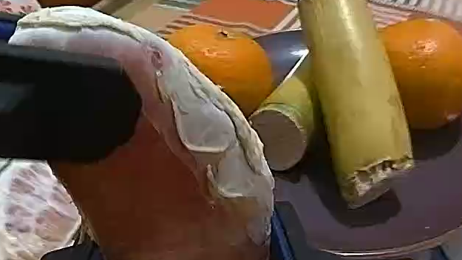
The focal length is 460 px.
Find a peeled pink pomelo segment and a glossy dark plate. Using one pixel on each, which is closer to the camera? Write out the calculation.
Peeled pink pomelo segment: at (177, 206), depth: about 9.0 cm
Glossy dark plate: at (457, 179), depth: about 19.6 cm
Compare the depths: 9.0 < 19.6
Closer to the camera: peeled pink pomelo segment
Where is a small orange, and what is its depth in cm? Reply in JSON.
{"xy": [432, 65], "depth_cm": 20.7}
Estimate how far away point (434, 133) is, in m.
0.230
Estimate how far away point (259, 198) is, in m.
0.098
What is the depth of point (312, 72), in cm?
21.9
